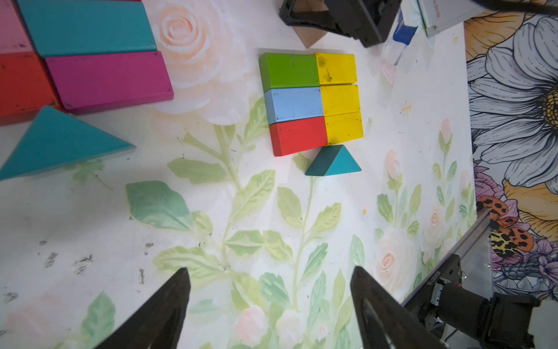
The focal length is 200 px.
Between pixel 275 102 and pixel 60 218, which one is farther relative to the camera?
pixel 275 102

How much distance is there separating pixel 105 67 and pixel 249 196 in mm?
135

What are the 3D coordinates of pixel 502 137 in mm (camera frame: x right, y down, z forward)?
(532, -67, 451)

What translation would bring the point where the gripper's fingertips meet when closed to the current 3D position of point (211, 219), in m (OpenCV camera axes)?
(-0.053, -0.009, 0.075)

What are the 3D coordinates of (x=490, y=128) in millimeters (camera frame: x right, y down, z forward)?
(517, -90, 463)

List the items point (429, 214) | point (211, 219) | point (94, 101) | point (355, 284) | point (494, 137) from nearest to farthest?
point (355, 284)
point (94, 101)
point (211, 219)
point (429, 214)
point (494, 137)

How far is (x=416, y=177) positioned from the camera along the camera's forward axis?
32.9cm

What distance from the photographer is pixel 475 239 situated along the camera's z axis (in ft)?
1.509

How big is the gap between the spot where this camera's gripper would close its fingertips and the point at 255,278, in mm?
110

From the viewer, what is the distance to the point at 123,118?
5.50 inches

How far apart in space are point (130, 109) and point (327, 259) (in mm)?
241

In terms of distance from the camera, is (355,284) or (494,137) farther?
(494,137)

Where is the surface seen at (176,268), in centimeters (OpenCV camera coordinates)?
(-7.7, 7.5, 15.7)

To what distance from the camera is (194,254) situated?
164mm

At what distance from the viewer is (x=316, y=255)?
0.746ft

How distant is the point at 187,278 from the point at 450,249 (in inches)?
20.40

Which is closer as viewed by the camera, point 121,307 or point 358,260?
point 121,307

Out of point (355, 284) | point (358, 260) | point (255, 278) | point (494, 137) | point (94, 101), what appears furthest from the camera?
point (494, 137)

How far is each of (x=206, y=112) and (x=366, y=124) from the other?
0.692 ft

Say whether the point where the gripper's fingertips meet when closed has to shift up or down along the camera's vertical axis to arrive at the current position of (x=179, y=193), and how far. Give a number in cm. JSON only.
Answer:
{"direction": "up", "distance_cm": 3.2}

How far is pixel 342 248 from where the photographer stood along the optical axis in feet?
0.815

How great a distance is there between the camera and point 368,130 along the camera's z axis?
0.269 m

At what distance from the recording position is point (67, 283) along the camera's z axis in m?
0.127

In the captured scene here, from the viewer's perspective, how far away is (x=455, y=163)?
1.321 ft

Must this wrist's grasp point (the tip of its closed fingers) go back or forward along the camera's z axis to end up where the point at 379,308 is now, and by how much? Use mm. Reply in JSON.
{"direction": "back", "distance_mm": 23}

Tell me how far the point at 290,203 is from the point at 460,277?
451 mm

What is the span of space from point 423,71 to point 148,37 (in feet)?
1.326
